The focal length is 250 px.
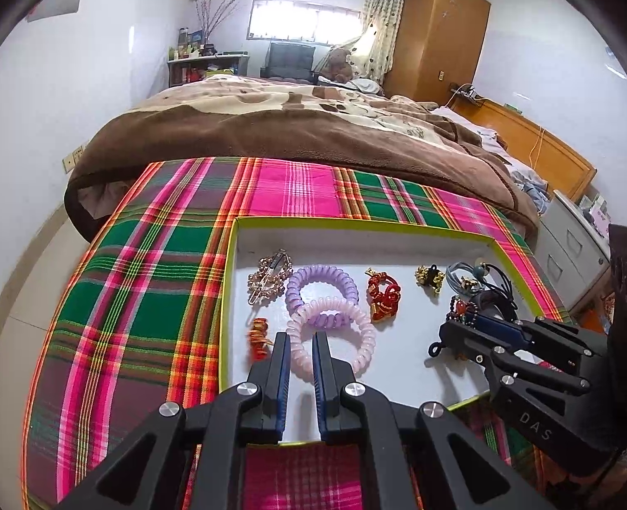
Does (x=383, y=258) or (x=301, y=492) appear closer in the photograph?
(x=301, y=492)

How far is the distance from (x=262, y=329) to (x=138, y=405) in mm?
93

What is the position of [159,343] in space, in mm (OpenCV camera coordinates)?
(-97, 54, 132)

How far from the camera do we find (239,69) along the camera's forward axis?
189.0 centimetres

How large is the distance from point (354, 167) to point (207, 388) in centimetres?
61.2

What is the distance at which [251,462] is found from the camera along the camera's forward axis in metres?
0.10

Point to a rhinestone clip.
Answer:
(269,274)

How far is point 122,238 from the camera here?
7.19 inches

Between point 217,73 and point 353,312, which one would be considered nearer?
point 353,312

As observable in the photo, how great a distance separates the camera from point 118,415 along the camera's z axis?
91 mm

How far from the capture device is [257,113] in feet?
2.08

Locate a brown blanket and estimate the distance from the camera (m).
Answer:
[286, 129], 0.624 m

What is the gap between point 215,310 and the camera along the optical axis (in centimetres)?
15.9

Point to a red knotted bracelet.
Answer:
(382,295)

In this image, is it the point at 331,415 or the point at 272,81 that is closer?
the point at 331,415

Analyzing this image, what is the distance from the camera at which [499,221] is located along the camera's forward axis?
0.36 m

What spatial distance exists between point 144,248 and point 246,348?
5.07 inches

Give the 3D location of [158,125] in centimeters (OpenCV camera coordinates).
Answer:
(-40.3, -35.5, 52.1)

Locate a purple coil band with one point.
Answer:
(320, 275)

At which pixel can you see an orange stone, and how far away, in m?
[459, 309], 0.160 m

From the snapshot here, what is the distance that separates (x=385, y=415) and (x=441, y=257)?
212mm

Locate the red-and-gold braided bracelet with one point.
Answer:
(258,340)

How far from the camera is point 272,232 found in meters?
0.19
